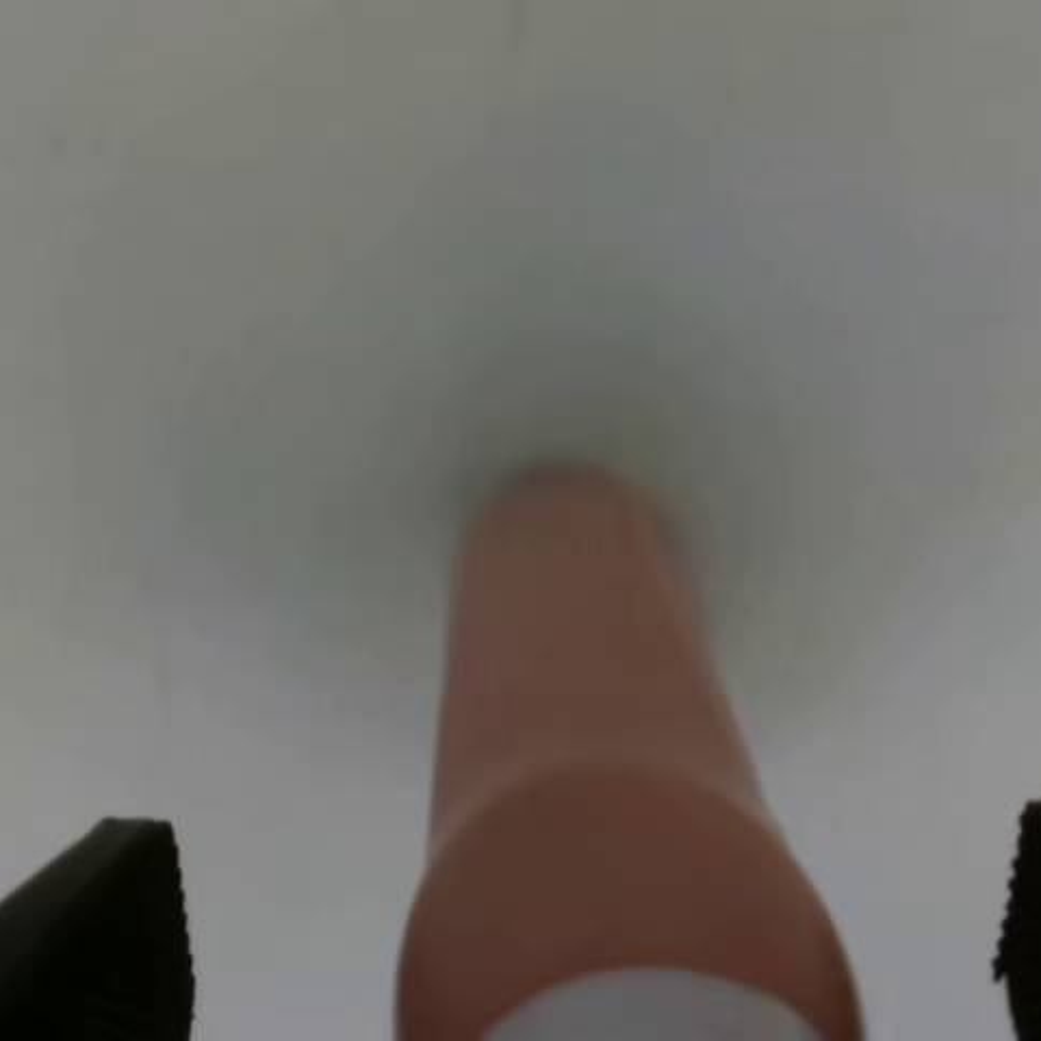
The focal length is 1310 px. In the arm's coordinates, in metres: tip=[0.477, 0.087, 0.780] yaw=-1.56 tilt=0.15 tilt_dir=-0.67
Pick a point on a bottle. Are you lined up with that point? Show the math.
Bottle: pixel (610, 801)
Going straight down, the gripper lands at: (554, 653)
Gap right in the picture ≈ -0.003 m
Gap up in the picture ≈ 0.021 m, ignoring height (the point only appears below the landing spot because of the viewpoint)
Picture right, in the arm's axes = (cos(yaw), sin(yaw)) = (cos(-1.56), sin(-1.56)) = (0.011, -1.000)
Picture up, in the arm's axes = (-sin(yaw), cos(yaw)) = (1.000, 0.011)
Move = gap right · picture right + gap up · picture up = -0.003 · (0.011, -1.000) + 0.021 · (1.000, 0.011) = (0.021, 0.003) m
New position = tip + move = (0.477, 0.087) + (0.021, 0.003) = (0.498, 0.090) m
Length of the move = √(0.021² + 0.003²) = 0.021 m
Lined up (within 0.02 m)? 0.021 ≥ 0.02, so no
